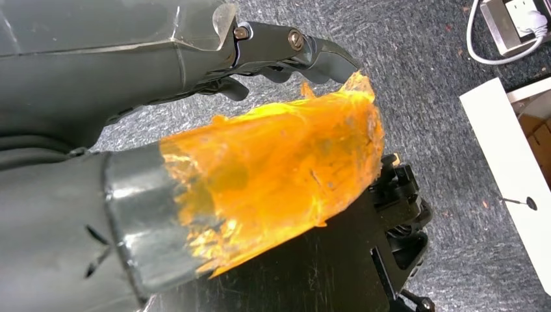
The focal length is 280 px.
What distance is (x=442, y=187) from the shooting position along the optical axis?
48.0cm

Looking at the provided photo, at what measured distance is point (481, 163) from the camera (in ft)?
1.507

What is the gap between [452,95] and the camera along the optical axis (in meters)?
0.466

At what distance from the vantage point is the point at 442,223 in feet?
1.587
